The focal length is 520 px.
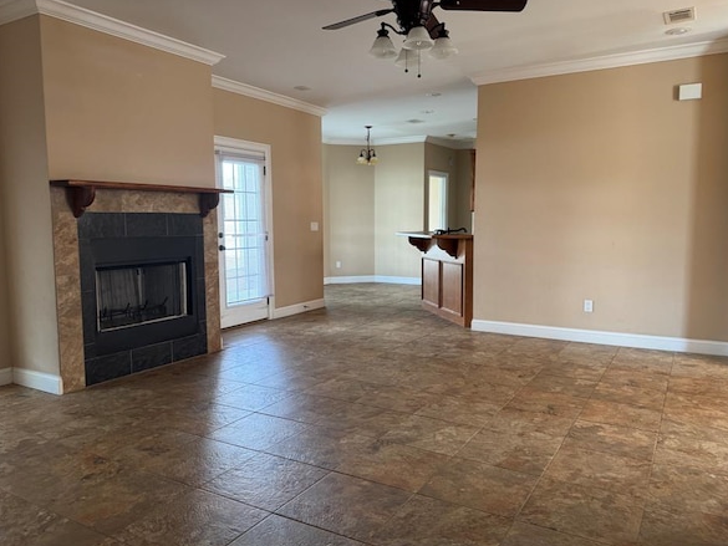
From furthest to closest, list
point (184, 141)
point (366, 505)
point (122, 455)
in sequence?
point (184, 141) → point (122, 455) → point (366, 505)

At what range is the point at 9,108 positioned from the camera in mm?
3822

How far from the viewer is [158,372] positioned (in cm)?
429

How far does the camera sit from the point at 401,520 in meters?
2.16

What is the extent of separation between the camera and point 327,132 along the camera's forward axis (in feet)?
30.1

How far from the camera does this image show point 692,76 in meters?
4.55

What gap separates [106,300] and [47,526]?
2307mm

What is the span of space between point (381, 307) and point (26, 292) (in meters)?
4.46

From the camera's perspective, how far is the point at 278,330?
5.92 meters

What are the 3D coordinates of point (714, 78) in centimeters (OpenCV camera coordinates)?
(307, -170, 447)

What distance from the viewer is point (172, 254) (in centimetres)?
451

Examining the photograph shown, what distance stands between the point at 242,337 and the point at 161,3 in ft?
10.6

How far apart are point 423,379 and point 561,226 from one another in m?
2.34

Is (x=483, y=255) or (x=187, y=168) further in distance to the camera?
(x=483, y=255)

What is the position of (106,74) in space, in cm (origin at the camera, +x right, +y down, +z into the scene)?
(-197, -152, 399)

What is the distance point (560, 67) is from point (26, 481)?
5267 mm

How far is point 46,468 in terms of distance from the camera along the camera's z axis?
105 inches

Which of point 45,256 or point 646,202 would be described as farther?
point 646,202

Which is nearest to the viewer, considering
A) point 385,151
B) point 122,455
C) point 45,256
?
point 122,455

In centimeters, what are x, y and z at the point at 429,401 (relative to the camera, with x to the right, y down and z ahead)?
(45, 88, 356)

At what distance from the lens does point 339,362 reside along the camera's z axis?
454 centimetres

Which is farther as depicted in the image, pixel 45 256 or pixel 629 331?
pixel 629 331

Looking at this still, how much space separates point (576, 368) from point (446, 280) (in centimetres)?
244
